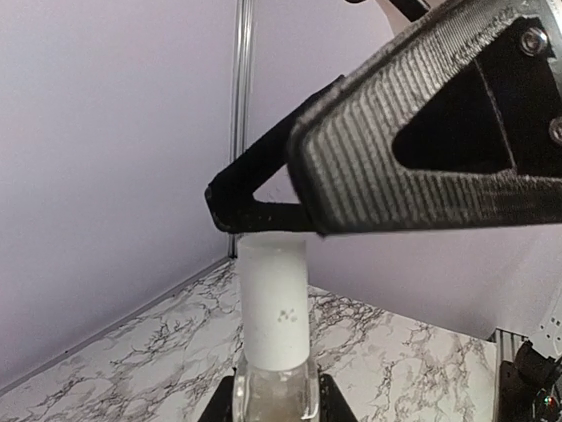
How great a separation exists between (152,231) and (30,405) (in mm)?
436

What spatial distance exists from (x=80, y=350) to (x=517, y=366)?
0.778m

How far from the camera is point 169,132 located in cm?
67.3

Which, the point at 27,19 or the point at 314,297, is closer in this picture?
the point at 27,19

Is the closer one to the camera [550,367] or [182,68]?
[550,367]

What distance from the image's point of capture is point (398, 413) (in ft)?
1.491

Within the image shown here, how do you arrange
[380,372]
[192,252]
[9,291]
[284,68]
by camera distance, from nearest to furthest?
[9,291], [380,372], [284,68], [192,252]

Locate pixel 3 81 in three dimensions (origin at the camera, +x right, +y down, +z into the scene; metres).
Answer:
(-0.404, -0.191, 0.352)

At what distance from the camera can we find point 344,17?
2.091 ft

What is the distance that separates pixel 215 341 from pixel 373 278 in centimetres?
40.7

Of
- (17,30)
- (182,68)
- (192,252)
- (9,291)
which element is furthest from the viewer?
(192,252)

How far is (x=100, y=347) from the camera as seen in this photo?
1.776ft

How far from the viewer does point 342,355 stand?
588mm

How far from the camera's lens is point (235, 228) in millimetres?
107

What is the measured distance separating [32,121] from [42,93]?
0.153 ft

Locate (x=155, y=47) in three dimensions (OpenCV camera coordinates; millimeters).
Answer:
(-244, -320, 576)

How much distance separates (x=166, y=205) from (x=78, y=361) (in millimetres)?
378

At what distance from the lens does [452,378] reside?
518 mm

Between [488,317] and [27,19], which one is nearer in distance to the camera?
[27,19]

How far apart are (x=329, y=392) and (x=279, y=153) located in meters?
0.074

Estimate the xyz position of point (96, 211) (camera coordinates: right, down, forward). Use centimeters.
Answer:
(-34.0, 0.0, 56.0)

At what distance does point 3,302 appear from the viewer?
41.6 cm

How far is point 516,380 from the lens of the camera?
0.451 metres
